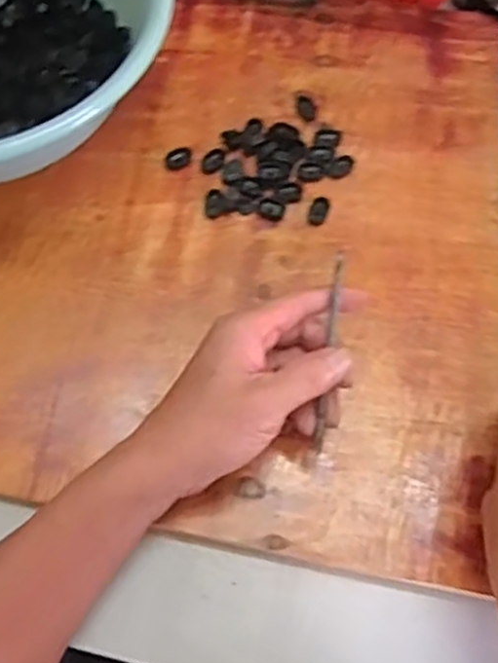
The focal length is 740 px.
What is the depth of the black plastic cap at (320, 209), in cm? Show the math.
Edge pixels: (318, 196), (318, 226)
Actual span ≈ 2.2 cm
Span in pixels = 226 − 196 = 30 px
Distance from the camera = focal length × actual span ÷ span in pixels = 740 × 2.2 ÷ 30 = 54.3 cm
